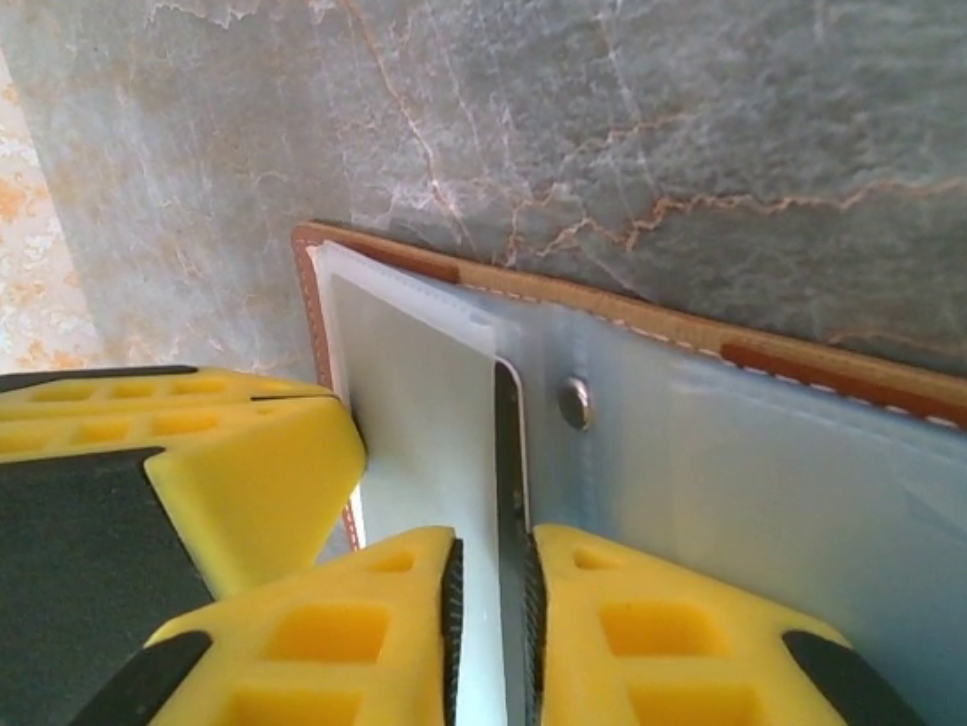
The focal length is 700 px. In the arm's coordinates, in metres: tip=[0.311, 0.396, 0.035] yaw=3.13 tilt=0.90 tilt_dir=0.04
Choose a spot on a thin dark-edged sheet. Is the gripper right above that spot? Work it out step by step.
Thin dark-edged sheet: pixel (511, 462)
Going straight down, the gripper lands at: (521, 538)
Offset right in the picture ~ -0.004 m
Offset up in the picture ~ 0.010 m
Picture right, in the arm's axes = (cos(yaw), sin(yaw)) = (cos(3.13), sin(3.13)) = (-1.000, 0.012)
Picture up, in the arm's axes = (-sin(yaw), cos(yaw)) = (-0.012, -1.000)
Move = offset right * picture right + offset up * picture up = -0.004 * (-1.000, 0.012) + 0.010 * (-0.012, -1.000) = (0.004, -0.010) m
Goal = tip + move = (0.311, 0.396) + (0.004, -0.010) = (0.315, 0.386) m
Length of the move = sqrt(0.004**2 + (-0.010)**2) = 0.011 m
Lined up (within 0.02 m)? 0.011 < 0.02, so yes
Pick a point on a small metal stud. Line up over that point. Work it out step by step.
Small metal stud: pixel (573, 400)
Going straight down, the gripper lands at: (521, 538)
Offset right in the picture ~ 0.003 m
Offset up in the picture ~ 0.023 m
Picture right, in the arm's axes = (cos(yaw), sin(yaw)) = (cos(3.13), sin(3.13)) = (-1.000, 0.012)
Picture up, in the arm's axes = (-sin(yaw), cos(yaw)) = (-0.012, -1.000)
Move = offset right * picture right + offset up * picture up = 0.003 * (-1.000, 0.012) + 0.023 * (-0.012, -1.000) = (-0.003, -0.023) m
Goal = tip + move = (0.311, 0.396) + (-0.003, -0.023) = (0.308, 0.373) m
Length of the move = sqrt((-0.003)**2 + (-0.023)**2) = 0.023 m
Lined up to begin with (within 0.02 m)? 0.023 >= 0.02, so no
